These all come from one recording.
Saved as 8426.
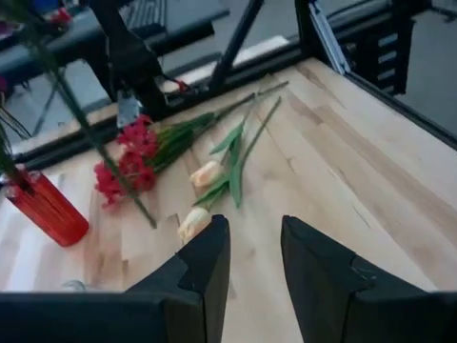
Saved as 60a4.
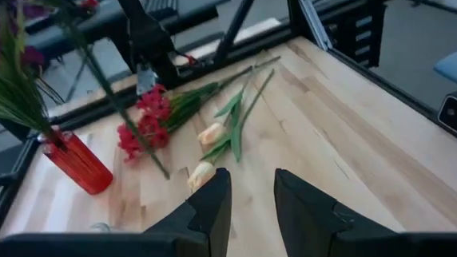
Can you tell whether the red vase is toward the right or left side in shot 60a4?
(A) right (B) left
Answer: (B)
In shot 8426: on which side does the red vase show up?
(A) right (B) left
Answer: (B)
